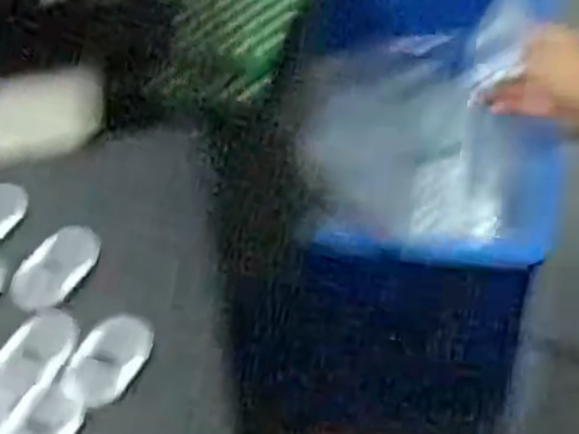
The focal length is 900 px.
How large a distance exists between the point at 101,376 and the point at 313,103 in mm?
525

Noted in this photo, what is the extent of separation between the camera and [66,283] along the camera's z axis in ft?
1.320

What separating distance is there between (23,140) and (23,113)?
1.7 centimetres

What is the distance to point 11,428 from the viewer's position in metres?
0.365

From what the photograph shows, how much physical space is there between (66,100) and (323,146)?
448 millimetres

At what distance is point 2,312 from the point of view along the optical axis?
0.395 metres

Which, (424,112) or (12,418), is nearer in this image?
(12,418)

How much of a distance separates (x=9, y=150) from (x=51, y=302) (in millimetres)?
94

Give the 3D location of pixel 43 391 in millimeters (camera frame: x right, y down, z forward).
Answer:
(-98, 69, 374)

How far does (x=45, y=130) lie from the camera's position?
1.496 feet

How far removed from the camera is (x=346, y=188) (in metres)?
0.913

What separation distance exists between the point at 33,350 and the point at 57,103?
5.47 inches

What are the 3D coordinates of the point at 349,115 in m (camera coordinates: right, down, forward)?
(0.058, -0.100, 0.874)

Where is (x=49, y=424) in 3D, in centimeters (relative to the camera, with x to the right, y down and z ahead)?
(-9.3, 8.0, 36.5)

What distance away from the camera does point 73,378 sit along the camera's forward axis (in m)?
0.375

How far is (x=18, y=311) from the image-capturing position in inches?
15.54

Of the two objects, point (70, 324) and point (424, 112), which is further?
point (424, 112)

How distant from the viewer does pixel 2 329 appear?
1.284 ft

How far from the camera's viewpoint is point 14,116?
1.507ft

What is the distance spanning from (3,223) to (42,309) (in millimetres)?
54
